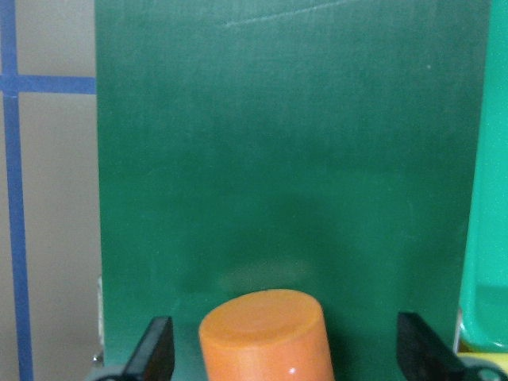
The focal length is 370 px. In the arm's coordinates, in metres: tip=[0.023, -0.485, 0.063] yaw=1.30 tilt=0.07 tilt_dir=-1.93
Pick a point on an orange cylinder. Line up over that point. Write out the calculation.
Orange cylinder: pixel (265, 335)
Going straight down, the gripper lands at: (283, 326)
Offset right in the picture ≈ -0.006 m
Offset up in the picture ≈ 0.014 m, ignoring height (the point only appears below the landing spot because of the viewpoint)
Picture right, in the arm's axes = (cos(yaw), sin(yaw)) = (cos(1.30), sin(1.30)) = (0.267, 0.964)
Picture up, in the arm's axes = (-sin(yaw), cos(yaw)) = (-0.964, 0.267)
Move = offset right × picture right + offset up × picture up = -0.006 × (0.267, 0.964) + 0.014 × (-0.964, 0.267) = (-0.015, -0.002) m
New position = tip + move = (0.023, -0.485) + (-0.015, -0.002) = (0.008, -0.487) m
Length of the move = √((-0.015)² + (-0.002)²) = 0.015 m
Already lined up (within 0.02 m)? 0.015 < 0.02, so yes
